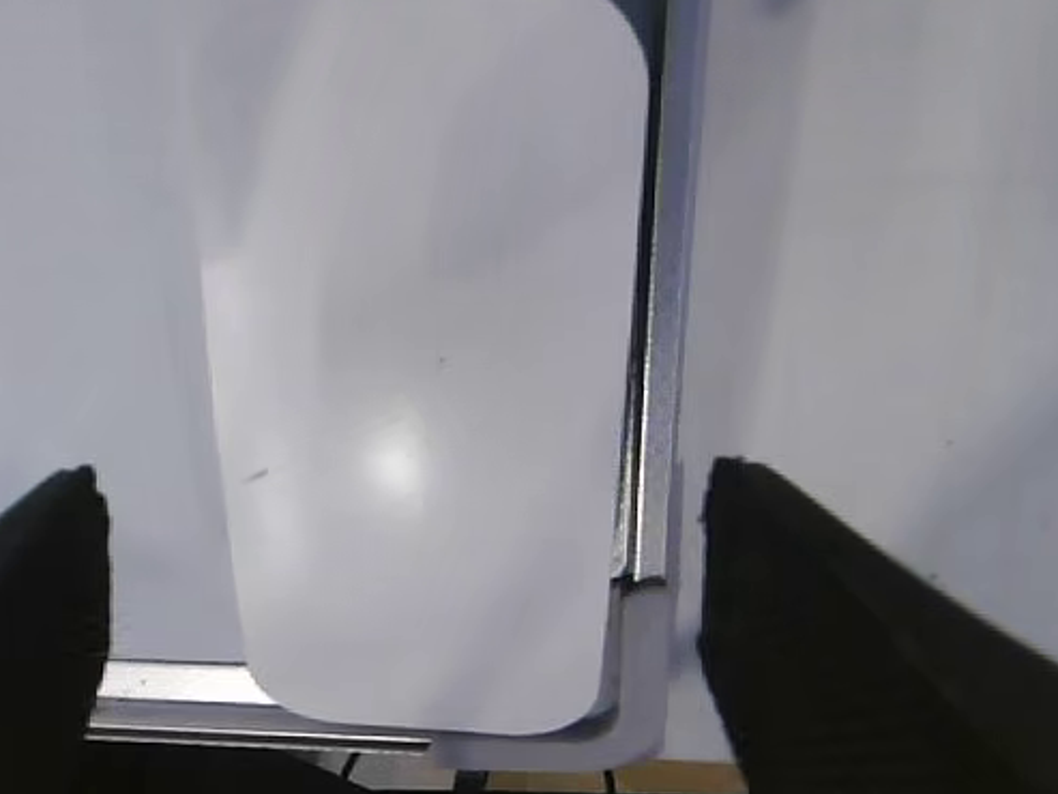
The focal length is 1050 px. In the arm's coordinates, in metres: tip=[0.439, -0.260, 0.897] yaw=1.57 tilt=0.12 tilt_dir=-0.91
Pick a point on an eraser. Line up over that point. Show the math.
Eraser: at (419, 337)
Going straight down, the gripper lands at: (421, 348)
Gap right in the image ≈ 0.000 m
Gap up in the image ≈ 0.002 m
Image right, in the arm's axes = (cos(yaw), sin(yaw)) = (cos(1.57), sin(1.57)) = (0.001, 1.000)
Image up, in the arm's axes = (-sin(yaw), cos(yaw)) = (-1.000, 0.001)
Move = gap right · image right + gap up · image up = 0.000 · (0.001, 1.000) + 0.002 · (-1.000, 0.001) = (-0.002, 0.000) m
Goal = tip + move = (0.439, -0.260) + (-0.002, 0.000) = (0.437, -0.260) m
Distance to move = √((-0.002)² + 0.000²) = 0.002 m
Already lined up (within 0.02 m)? 0.002 < 0.02, so yes
